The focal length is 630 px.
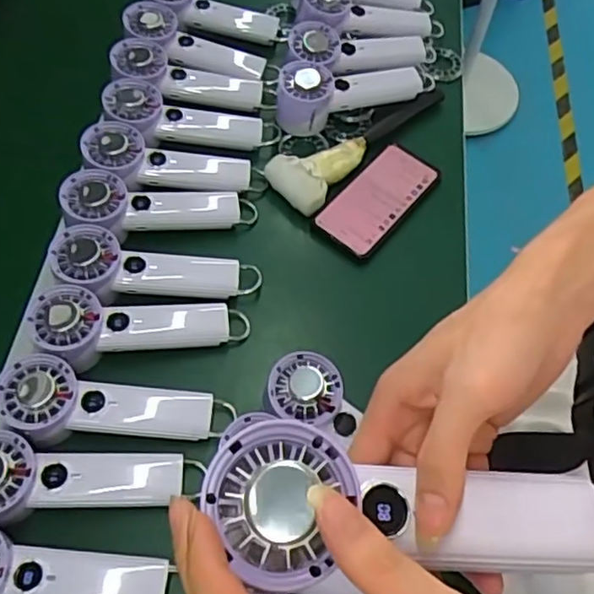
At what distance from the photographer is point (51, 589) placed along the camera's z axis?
0.478 meters

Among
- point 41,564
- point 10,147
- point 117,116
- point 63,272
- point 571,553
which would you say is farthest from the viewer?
point 10,147

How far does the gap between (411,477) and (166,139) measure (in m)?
0.529

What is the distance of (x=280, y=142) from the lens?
2.365 ft

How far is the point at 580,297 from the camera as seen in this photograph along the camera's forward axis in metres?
0.298

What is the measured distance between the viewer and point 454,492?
0.855 ft

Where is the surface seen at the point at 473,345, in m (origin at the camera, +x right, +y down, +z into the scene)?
(0.077, 0.021, 0.275)

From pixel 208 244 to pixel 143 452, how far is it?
0.216 m

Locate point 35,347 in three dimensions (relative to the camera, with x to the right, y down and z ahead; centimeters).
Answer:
(-22.0, 4.2, 53.8)

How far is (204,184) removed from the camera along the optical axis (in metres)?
0.671

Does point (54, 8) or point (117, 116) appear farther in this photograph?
point (54, 8)

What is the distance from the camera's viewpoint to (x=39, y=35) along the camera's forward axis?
121.5 centimetres

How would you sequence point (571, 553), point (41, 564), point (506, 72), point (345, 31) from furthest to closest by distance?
point (506, 72) → point (345, 31) → point (41, 564) → point (571, 553)

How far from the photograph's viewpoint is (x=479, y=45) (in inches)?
72.84

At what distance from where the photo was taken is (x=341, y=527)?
8.79 inches

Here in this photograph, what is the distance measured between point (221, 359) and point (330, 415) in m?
0.128

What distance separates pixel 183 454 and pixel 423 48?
22.96 inches

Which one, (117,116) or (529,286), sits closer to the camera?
(529,286)

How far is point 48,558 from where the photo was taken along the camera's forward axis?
48.6cm

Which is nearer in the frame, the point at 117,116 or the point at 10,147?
the point at 117,116

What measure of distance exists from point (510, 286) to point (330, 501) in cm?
13.1

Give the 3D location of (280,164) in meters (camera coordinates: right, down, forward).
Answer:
(-0.018, -0.143, 0.674)

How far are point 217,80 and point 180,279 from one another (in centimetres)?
27.2
